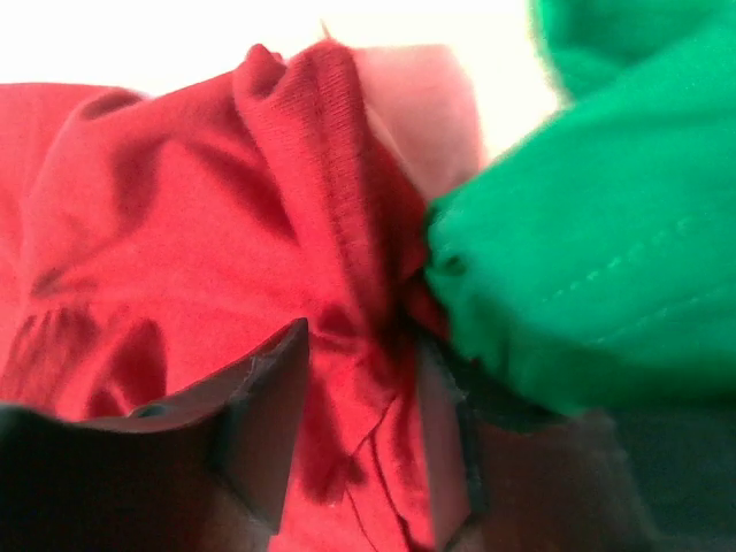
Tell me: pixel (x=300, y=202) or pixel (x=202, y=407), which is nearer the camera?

Pixel (x=202, y=407).

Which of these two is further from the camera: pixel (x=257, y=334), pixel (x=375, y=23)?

Pixel (x=257, y=334).

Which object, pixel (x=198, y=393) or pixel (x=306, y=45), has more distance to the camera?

Pixel (x=306, y=45).

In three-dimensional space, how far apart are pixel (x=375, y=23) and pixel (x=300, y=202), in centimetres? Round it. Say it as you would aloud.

Five centimetres.

